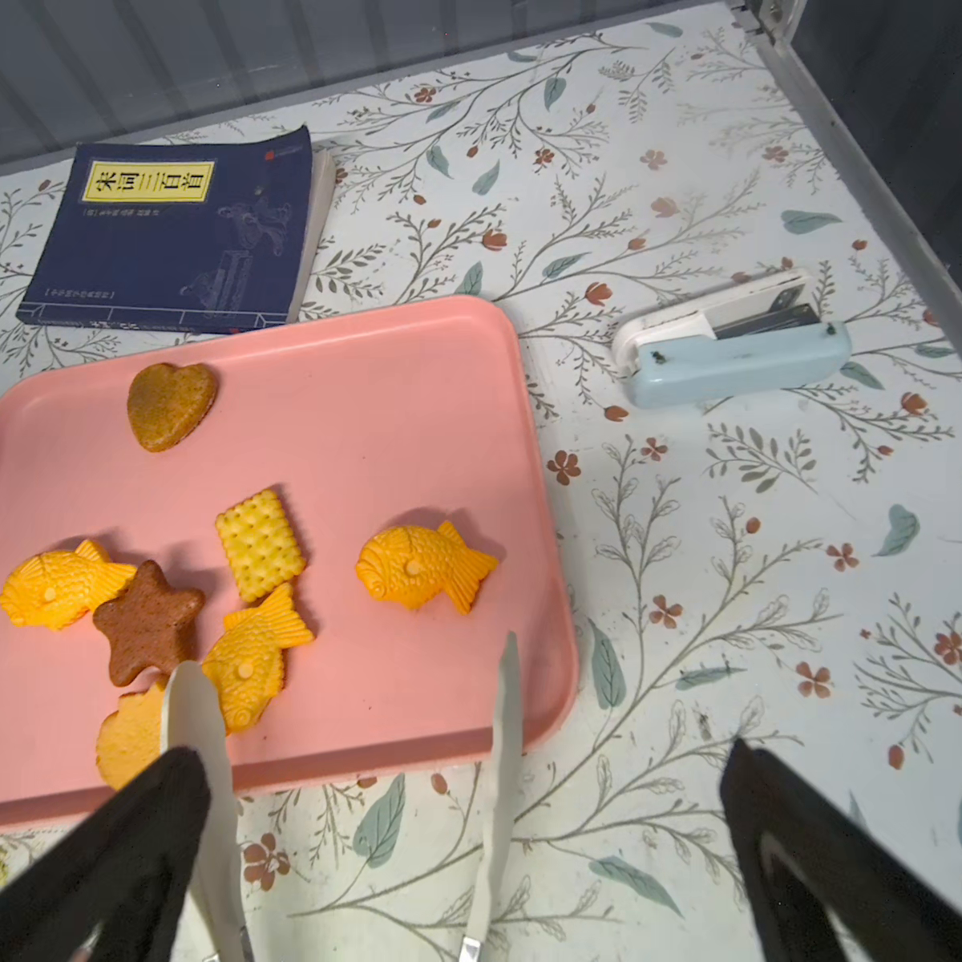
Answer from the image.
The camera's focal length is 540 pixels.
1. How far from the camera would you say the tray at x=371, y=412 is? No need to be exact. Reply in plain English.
In camera coordinates, the tray at x=371, y=412 has a depth of 29 centimetres.
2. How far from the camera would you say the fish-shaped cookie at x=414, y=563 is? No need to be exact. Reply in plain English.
In camera coordinates, the fish-shaped cookie at x=414, y=563 has a depth of 24 centimetres.
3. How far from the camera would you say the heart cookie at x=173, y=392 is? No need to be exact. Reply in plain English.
In camera coordinates, the heart cookie at x=173, y=392 has a depth of 30 centimetres.
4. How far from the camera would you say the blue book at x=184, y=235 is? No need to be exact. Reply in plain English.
In camera coordinates, the blue book at x=184, y=235 has a depth of 35 centimetres.
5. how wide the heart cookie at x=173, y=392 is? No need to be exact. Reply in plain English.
The heart cookie at x=173, y=392 is roughly 5 centimetres across.
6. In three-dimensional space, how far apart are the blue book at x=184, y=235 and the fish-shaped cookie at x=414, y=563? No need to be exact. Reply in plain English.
The vector from the blue book at x=184, y=235 to the fish-shaped cookie at x=414, y=563 has a length of 26 centimetres.
